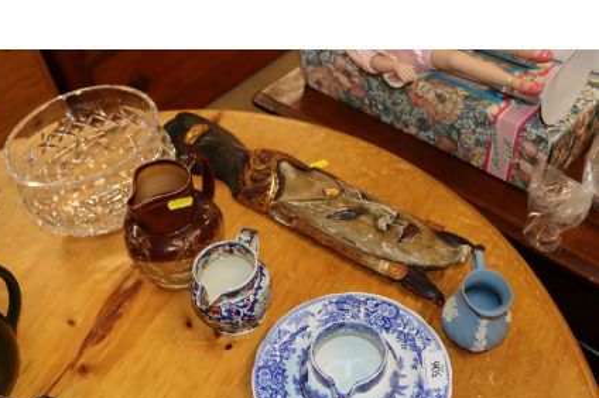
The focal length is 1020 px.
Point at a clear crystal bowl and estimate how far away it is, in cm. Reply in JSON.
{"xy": [84, 157], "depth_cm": 129.5}
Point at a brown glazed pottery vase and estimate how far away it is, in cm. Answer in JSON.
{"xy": [171, 219], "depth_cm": 109.1}
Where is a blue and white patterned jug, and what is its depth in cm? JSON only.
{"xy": [479, 308], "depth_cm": 102.2}
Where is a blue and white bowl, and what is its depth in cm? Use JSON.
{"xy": [349, 373], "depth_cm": 101.6}
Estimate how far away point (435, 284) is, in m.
1.117
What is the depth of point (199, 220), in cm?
110.0
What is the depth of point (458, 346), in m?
1.055
